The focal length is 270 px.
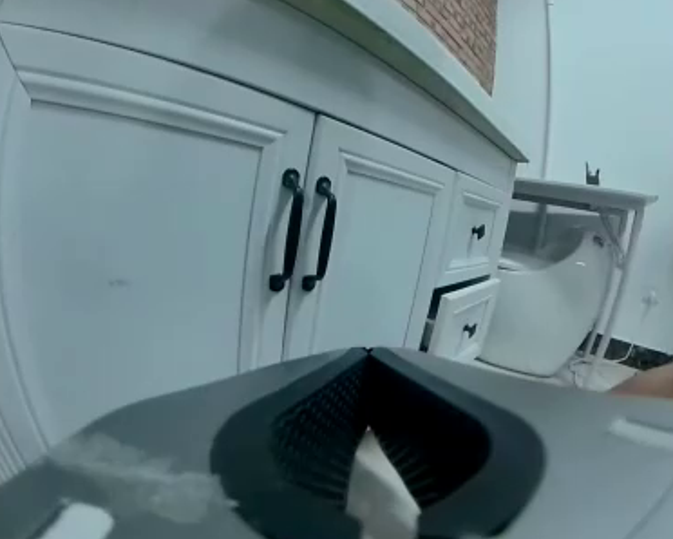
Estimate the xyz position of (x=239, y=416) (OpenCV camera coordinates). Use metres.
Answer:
(-0.025, 0.039, 0.068)

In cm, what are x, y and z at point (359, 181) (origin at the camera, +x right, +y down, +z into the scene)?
(2.6, -10.1, 30.4)

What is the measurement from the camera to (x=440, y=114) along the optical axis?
1.160 ft

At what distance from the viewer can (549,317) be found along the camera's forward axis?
0.816 metres

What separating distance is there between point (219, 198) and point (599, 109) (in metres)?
1.819

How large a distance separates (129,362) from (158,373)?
1.14 inches

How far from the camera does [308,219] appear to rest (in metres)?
0.276

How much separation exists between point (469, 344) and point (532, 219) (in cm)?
105.0

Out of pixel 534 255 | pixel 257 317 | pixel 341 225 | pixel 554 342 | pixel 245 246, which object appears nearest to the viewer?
pixel 245 246

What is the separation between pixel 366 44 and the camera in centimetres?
22.9

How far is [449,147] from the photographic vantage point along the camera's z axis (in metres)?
0.392

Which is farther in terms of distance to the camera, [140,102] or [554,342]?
[554,342]

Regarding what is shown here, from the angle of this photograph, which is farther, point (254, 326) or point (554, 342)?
point (554, 342)

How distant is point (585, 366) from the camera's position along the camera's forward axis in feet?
2.935

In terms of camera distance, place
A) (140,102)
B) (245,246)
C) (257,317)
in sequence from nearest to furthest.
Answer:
(140,102) < (245,246) < (257,317)

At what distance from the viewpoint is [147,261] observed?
20.2 cm

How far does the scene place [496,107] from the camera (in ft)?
1.269

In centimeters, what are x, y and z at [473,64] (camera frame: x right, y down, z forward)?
(75.0, -109.5, 110.7)

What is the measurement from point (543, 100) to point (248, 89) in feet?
5.732

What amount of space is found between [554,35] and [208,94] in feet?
6.600

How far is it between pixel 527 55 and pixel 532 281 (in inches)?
57.10

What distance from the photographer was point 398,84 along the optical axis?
285 millimetres

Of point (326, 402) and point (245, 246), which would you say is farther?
point (245, 246)
